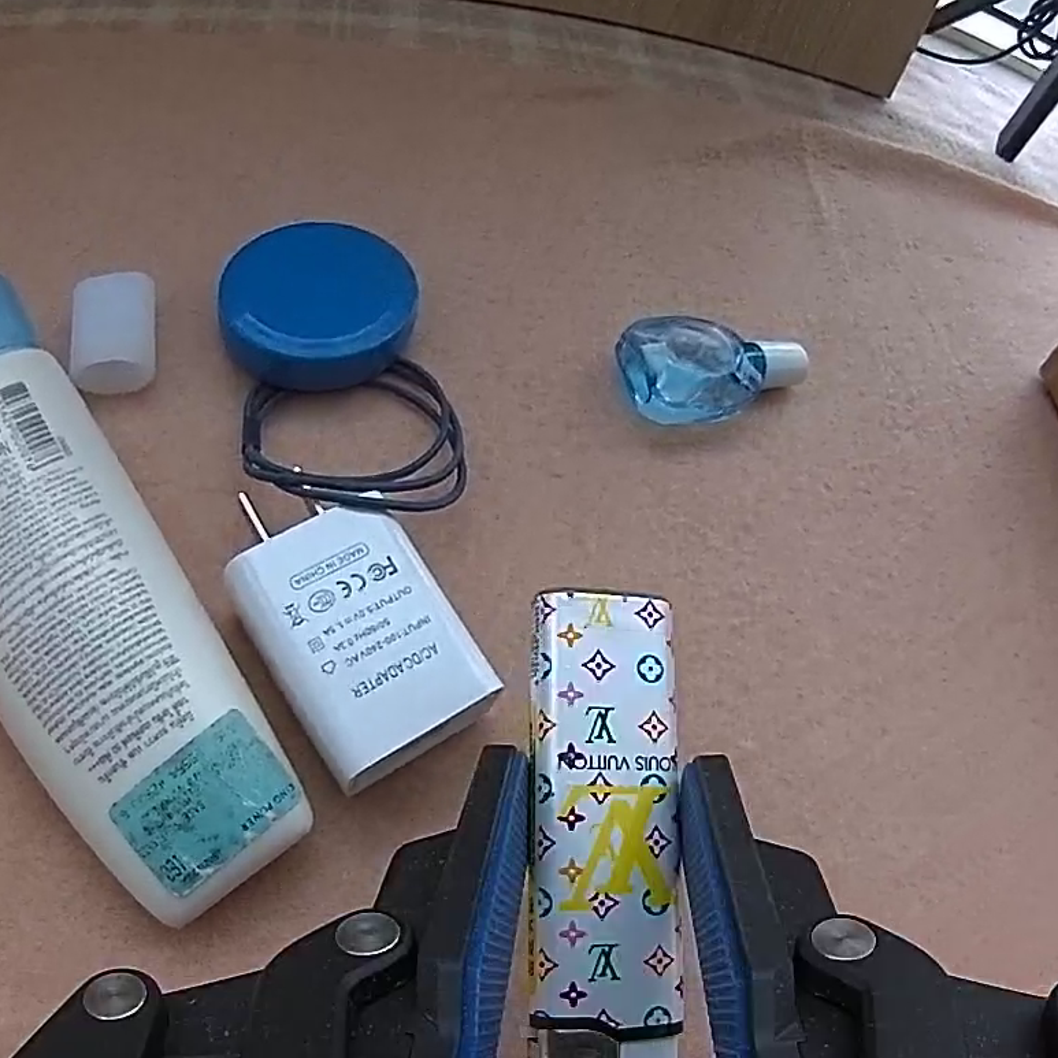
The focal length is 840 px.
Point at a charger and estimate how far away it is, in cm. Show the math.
Location: (337, 597)
Edge pixels: (266, 664), (426, 567)
Apparent size = √((426 − 266)² + (664 − 567)²) = 187 px
True size ≈ 3.4 cm
Distance = focal length × true size / apparent size = 840 × 3.4 / 187 = 15.3 cm
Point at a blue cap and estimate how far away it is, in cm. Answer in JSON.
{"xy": [314, 300], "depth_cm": 18.3}
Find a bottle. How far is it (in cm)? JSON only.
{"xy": [78, 622], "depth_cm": 12.4}
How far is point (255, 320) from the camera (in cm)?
17.5
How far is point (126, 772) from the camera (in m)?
0.120
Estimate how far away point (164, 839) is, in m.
0.120
